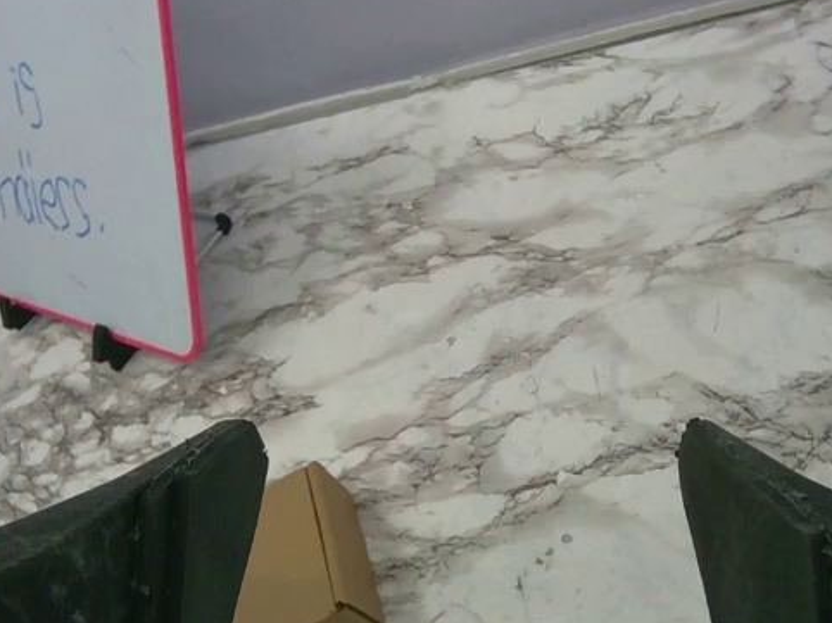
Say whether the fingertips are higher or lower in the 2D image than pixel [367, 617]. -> The fingertips are higher in the 2D image.
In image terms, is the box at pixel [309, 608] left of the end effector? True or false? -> true
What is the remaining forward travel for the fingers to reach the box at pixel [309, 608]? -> The box at pixel [309, 608]: 6.1 centimetres.
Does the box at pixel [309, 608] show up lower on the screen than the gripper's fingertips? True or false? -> True.
